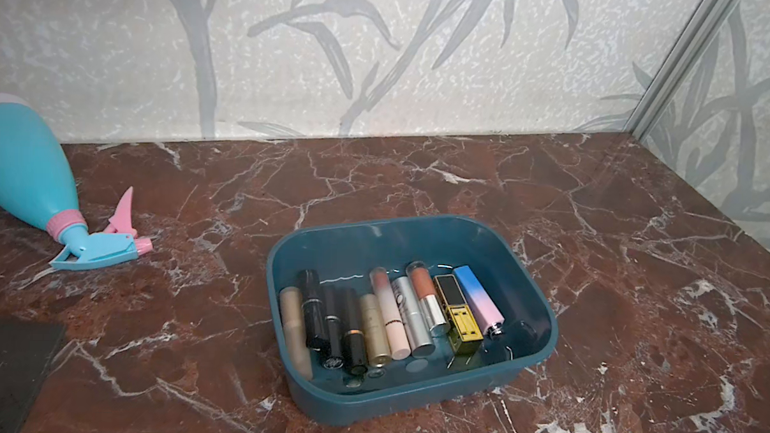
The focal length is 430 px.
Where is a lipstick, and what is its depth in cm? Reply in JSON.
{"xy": [397, 338], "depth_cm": 39.4}
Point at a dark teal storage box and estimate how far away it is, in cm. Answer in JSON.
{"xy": [346, 250], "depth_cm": 43.1}
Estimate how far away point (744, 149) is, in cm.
71.4
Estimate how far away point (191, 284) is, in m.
0.421
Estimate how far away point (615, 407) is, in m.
0.405
